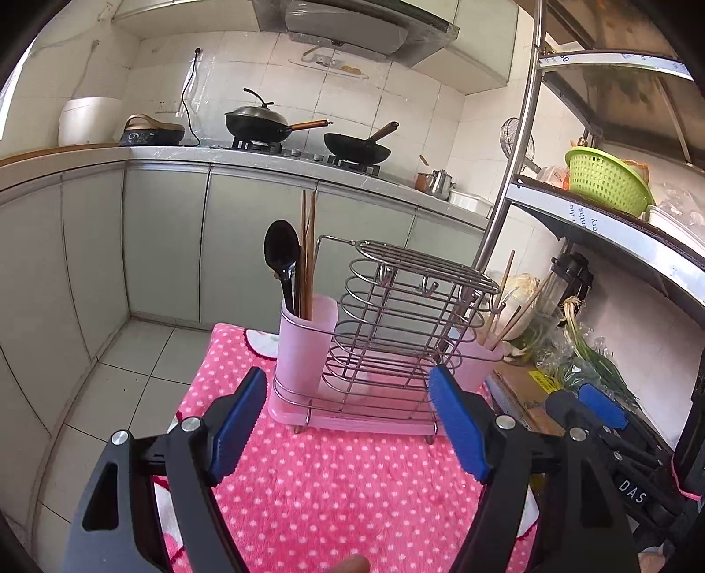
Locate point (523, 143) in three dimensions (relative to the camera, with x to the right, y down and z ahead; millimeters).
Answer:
(416, -374, 474)

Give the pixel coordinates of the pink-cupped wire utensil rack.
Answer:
(387,335)

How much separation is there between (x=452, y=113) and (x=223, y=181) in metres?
1.39

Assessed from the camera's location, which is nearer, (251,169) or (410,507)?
(410,507)

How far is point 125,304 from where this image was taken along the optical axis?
0.92 metres

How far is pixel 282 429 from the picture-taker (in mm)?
312

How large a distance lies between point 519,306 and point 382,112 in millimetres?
1322

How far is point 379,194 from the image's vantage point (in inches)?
37.35

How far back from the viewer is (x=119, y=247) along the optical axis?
2.599ft

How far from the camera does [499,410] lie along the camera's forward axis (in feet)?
1.55

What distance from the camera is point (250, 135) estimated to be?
944mm

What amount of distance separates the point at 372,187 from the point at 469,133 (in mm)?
888

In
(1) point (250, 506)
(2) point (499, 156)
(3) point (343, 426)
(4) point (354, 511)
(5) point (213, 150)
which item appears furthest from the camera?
(2) point (499, 156)

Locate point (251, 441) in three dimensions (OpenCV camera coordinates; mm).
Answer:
(-119, 172, 280)

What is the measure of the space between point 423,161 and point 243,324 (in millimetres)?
1249

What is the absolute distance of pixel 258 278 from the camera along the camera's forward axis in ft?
3.34

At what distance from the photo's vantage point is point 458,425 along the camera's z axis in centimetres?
8.7

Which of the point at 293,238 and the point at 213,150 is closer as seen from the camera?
the point at 293,238
